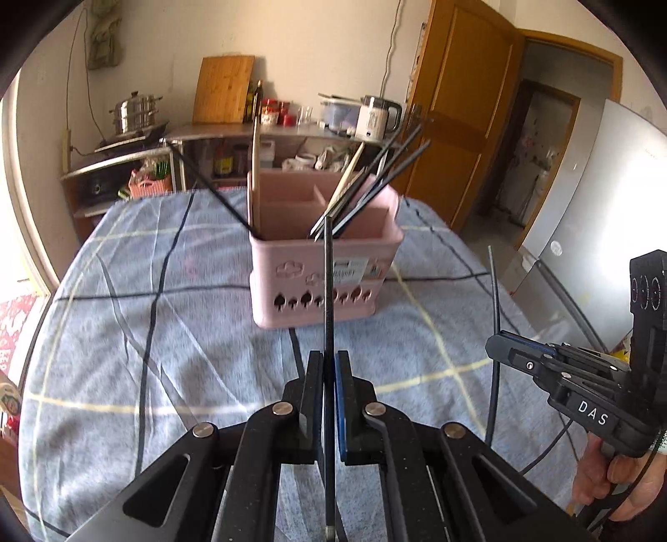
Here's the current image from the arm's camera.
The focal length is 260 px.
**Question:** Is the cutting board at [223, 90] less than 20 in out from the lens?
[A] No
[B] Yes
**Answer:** A

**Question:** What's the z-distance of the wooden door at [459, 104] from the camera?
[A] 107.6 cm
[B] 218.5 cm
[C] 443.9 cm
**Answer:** A

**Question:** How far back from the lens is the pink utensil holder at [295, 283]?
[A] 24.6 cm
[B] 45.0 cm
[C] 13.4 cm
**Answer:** A

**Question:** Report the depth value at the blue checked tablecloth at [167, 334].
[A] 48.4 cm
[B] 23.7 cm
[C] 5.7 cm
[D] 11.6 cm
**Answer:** B

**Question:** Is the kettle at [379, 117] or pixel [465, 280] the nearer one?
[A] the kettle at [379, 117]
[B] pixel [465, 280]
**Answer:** B

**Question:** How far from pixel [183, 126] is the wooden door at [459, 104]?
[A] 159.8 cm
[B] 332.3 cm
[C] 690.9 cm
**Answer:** A

